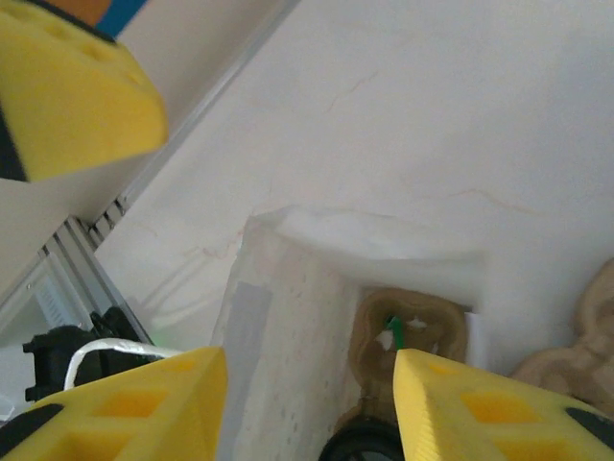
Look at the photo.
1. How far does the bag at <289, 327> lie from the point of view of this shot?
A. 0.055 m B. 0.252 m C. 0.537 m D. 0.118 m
B.
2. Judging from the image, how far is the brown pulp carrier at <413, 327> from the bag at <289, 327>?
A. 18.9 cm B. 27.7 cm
A.
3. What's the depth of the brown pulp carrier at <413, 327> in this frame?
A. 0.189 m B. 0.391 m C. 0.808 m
B.
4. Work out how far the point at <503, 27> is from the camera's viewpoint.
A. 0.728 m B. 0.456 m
B.
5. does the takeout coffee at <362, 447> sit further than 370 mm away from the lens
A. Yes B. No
B.
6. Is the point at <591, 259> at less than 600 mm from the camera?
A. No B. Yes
B.
